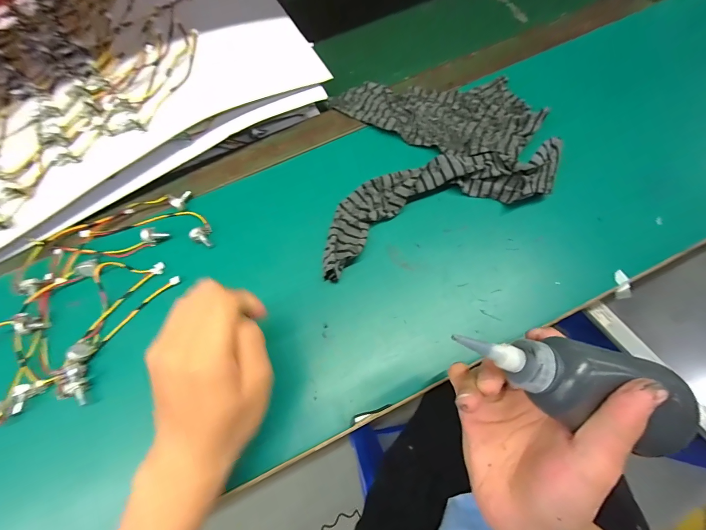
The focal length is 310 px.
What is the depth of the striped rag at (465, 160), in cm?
35.3
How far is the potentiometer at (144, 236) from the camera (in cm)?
33.8
